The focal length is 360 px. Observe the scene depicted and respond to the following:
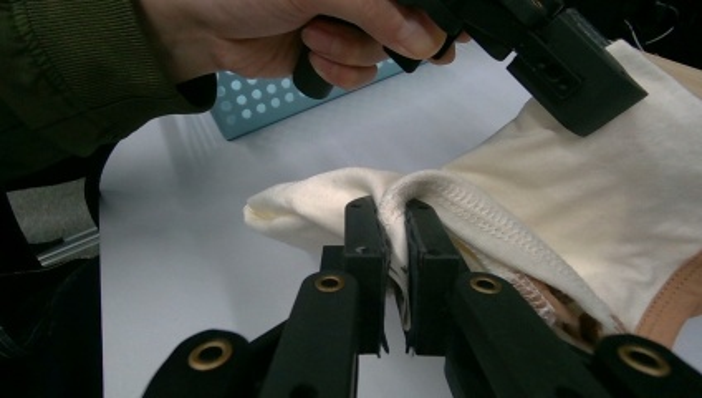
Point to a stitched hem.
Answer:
(447, 203)

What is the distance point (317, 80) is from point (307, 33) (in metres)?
0.035

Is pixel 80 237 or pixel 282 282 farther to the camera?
pixel 80 237

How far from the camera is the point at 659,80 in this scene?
0.340 feet

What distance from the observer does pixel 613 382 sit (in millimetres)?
49

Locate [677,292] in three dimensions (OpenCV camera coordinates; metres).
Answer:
(0.107, 0.031, 0.117)

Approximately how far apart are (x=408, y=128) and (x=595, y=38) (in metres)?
0.227

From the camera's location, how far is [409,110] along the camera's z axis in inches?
13.91

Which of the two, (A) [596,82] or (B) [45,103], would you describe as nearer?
(A) [596,82]

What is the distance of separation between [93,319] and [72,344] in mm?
20

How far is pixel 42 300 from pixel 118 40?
252mm

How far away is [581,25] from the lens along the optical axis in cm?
12.2

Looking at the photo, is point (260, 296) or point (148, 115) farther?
point (260, 296)

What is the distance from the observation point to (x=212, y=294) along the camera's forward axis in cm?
23.6

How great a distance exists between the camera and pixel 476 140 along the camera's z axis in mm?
311

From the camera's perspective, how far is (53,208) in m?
1.263

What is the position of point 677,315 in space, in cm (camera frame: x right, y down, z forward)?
(10.6, 3.8, 11.6)

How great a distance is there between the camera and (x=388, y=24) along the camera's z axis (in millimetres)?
132
